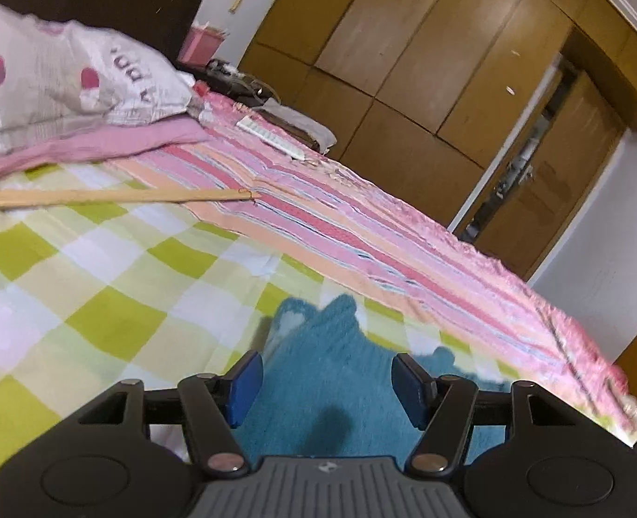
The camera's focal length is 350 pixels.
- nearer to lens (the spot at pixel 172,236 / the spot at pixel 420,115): The spot at pixel 172,236
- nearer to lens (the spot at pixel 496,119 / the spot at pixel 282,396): The spot at pixel 282,396
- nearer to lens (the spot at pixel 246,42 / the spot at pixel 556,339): The spot at pixel 556,339
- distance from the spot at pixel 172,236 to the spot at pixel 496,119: 2161mm
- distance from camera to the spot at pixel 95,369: 165mm
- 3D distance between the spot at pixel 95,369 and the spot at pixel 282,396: 113mm
